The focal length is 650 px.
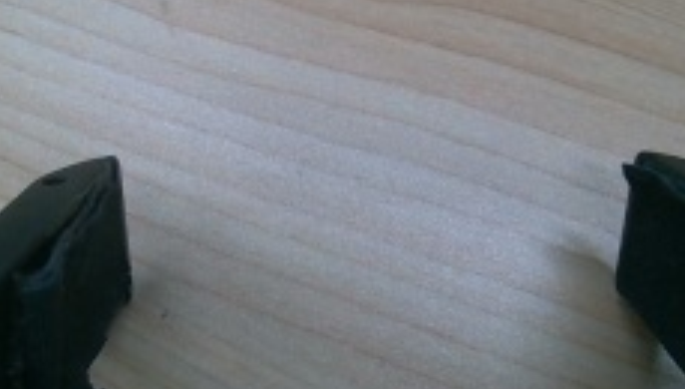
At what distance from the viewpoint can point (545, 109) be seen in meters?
0.118

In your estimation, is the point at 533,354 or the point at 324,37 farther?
the point at 324,37

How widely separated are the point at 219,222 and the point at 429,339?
0.038 meters

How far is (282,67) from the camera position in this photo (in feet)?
0.395

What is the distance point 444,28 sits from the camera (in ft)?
0.410

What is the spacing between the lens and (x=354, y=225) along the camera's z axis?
4.24 inches

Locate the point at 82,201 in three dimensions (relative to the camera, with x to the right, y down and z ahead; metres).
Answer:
(-0.030, 0.001, 0.074)

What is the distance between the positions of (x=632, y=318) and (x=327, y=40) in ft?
0.232

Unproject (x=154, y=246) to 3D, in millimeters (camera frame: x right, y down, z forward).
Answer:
(-31, 8, 105)

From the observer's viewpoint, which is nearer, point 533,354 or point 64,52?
point 533,354

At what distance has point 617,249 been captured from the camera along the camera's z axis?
0.107m

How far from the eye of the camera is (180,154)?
0.368ft

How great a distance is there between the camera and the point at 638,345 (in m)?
0.101

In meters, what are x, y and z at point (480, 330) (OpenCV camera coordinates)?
(0.021, 0.020, 0.101)

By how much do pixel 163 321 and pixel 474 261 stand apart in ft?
0.162

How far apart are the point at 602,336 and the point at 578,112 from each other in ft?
0.131

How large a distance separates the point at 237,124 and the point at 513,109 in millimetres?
50

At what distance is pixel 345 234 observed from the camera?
10.7cm

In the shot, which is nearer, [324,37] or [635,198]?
[635,198]

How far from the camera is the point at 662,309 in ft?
0.271

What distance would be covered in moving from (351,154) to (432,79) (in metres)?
0.022
